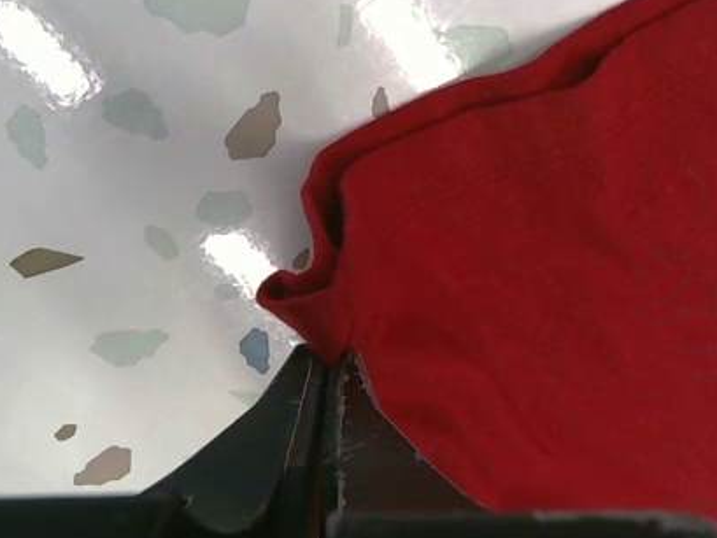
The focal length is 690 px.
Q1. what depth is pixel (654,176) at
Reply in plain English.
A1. Looking through the camera, pixel (654,176) is about 0.205 m away.

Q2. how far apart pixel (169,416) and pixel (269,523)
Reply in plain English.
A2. distance from pixel (169,416) to pixel (269,523) is roughly 0.161 m

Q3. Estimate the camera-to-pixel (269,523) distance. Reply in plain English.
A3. The distance from the camera to pixel (269,523) is 0.064 m.

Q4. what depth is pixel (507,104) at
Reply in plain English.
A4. The range from the camera to pixel (507,104) is 0.187 m.

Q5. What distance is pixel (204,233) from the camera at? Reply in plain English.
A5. From where the picture was taken, pixel (204,233) is about 0.192 m away.

